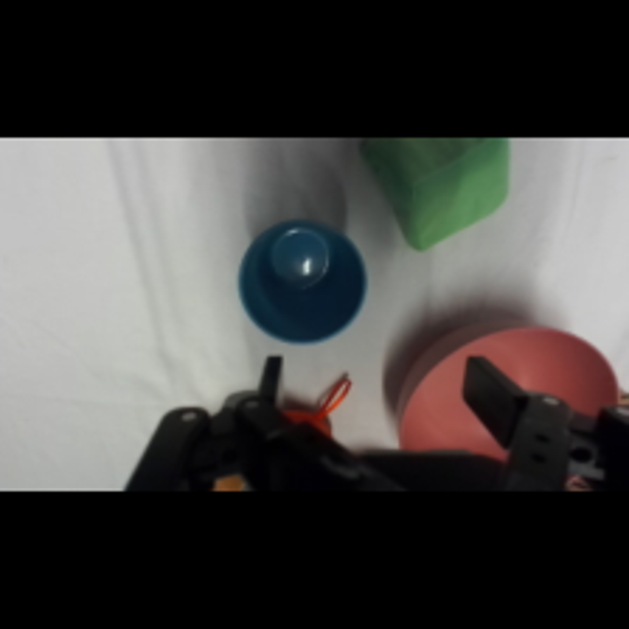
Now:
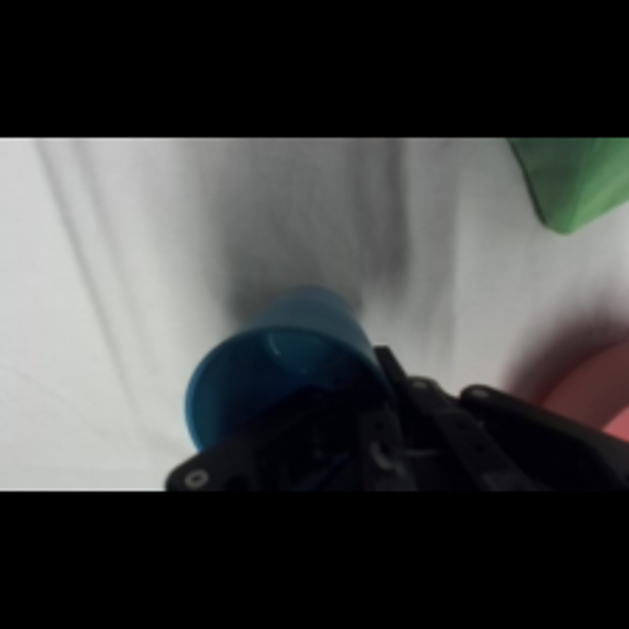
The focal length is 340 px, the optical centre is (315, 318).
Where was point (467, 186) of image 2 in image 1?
[357, 215]
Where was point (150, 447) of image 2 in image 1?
[133, 388]
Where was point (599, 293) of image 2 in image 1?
[451, 293]
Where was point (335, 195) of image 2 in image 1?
[267, 216]
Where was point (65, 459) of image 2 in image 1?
[70, 394]
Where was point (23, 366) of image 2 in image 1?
[44, 323]
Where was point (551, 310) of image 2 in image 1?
[419, 303]
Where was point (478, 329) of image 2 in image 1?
[368, 314]
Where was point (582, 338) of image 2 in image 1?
[442, 324]
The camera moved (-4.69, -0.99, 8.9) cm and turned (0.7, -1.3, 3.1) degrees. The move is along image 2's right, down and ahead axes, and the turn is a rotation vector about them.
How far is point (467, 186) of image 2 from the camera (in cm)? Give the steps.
In image 1: (357, 215)
Lens distortion: small
Corrected for the turn = (357, 215) rotated by (-0.7, 1.3, -3.1) degrees = (359, 217)
Disparity in x = 359 - 467 = -108 px
Pixels from centre = 359 - 315 = 44 px
Depth = (focal length * move right - pixels from centre * move ahead) / disparity = (340 * (-4.69) - 44 * 8.9) / (-108) = (-1594.6 - 391.6) / (-108) = -1986.2 / (-108) = 18.4 cm
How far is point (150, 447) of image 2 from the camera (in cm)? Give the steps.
In image 1: (133, 388)
Lens distortion: small
Corrected for the turn = (133, 388) rotated by (-0.7, 1.3, -3.1) degrees = (146, 401)
Disparity in y = 401 - 447 = -46 px
Pixels from centre = 401 - 318 = 83 px
Depth = (focal length * move down - pixels from centre * move ahead) / disparity = (340 * (-0.99) - 83 * 8.9) / (-46) = (-336.6 - 738.7) / (-46) = -1075.3 / (-46) = 23.4 cm
